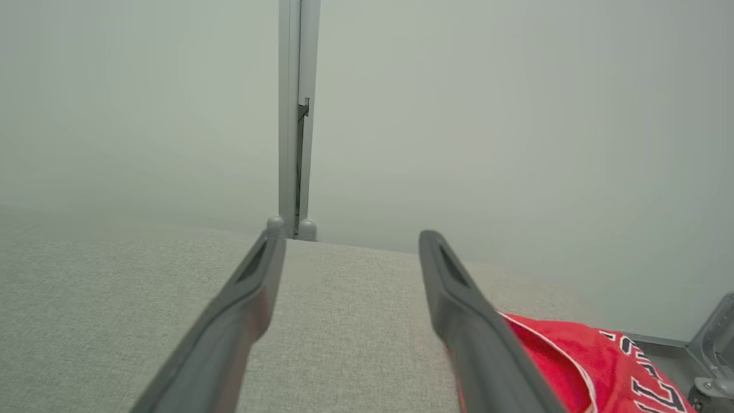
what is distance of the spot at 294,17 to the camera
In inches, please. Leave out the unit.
22.7
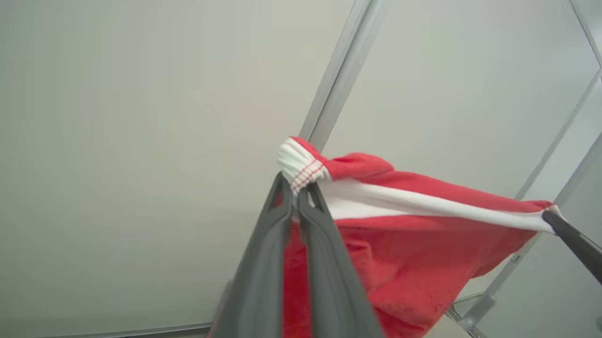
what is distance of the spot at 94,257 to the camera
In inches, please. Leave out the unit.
16.2
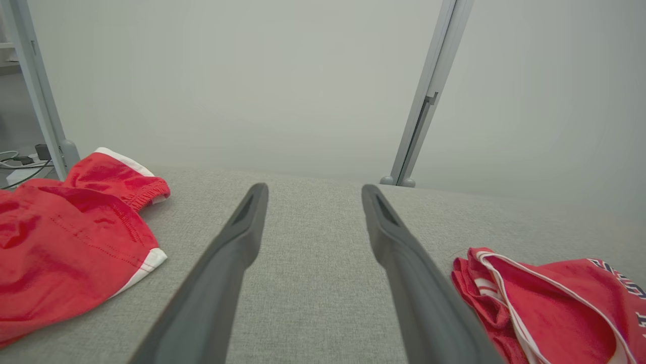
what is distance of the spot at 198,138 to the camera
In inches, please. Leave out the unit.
27.4
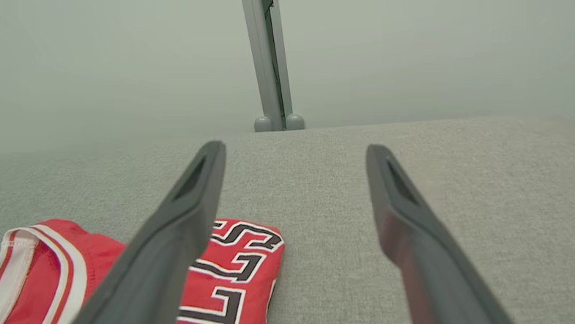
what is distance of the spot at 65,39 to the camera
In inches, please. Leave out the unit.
28.0
